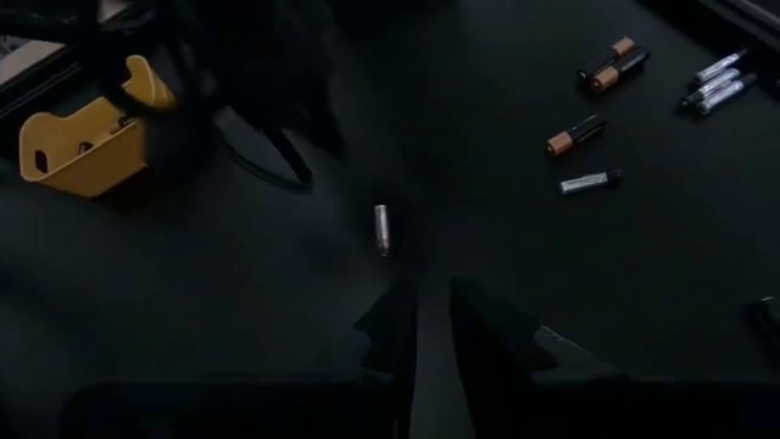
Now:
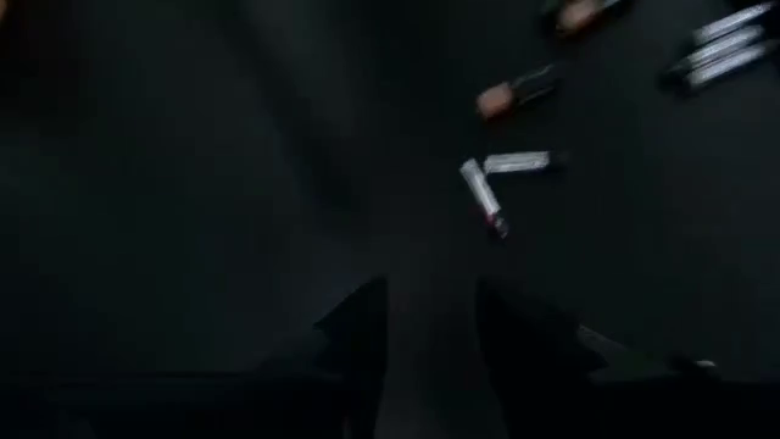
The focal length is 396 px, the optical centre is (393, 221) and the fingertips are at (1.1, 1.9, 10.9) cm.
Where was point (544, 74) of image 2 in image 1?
[591, 120]
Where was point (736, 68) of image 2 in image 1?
[732, 95]
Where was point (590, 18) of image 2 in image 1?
[615, 79]
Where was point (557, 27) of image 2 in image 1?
[592, 87]
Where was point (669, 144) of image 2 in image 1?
[697, 153]
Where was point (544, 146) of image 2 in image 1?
[602, 170]
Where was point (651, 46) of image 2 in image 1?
[665, 89]
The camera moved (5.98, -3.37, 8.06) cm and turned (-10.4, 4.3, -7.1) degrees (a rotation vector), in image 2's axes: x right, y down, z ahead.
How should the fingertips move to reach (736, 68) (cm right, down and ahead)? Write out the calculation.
Same point in image 1: (732, 95)
Lens distortion: small, but there's too little parallax to triangulate reliably
Depth ≈ 20.8 cm
Right of the camera ≈ 18.3 cm
Down from the camera ≈ -8.1 cm
From the fingertips = (right, down, depth) - fingertips = (18.3, -8.1, 20.8) - (1.1, 1.9, 10.9) = (17.2, -10.0, 9.9) cm
Would the fingertips close on that exact spot? no
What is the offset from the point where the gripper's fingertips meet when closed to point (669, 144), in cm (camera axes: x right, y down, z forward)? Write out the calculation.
Same point in image 1: (697, 153)
Lens distortion: small, but there's too little parallax to triangulate reliably
Depth ≈ 20.9 cm
Right of the camera ≈ 14.8 cm
Down from the camera ≈ -4.1 cm
From the fingertips = (right, down, depth) - fingertips = (14.8, -4.1, 20.9) - (1.1, 1.9, 10.9) = (13.7, -6.0, 10.0) cm
Would the fingertips close on that exact spot? no
